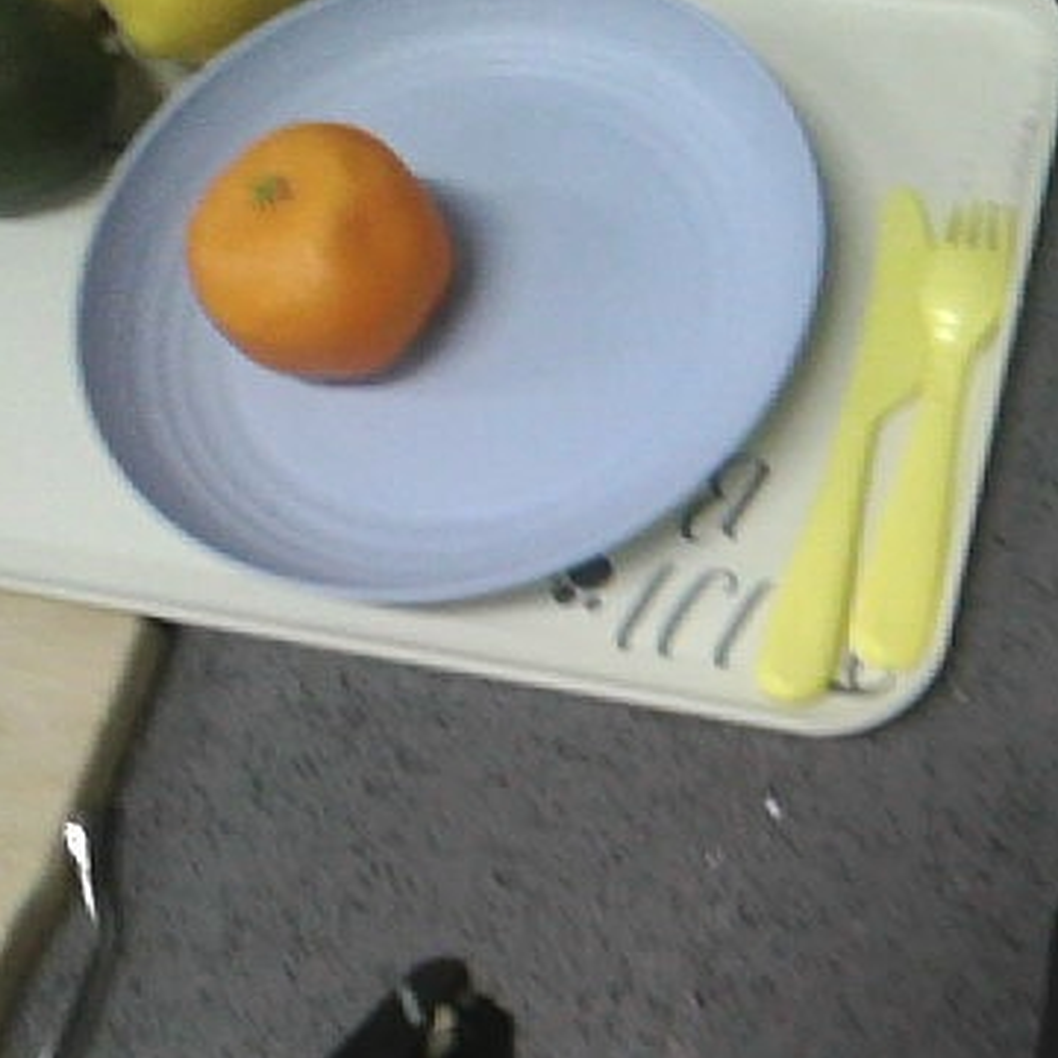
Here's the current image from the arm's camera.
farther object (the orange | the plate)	plate
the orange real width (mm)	68
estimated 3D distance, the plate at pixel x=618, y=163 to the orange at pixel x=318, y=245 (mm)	116
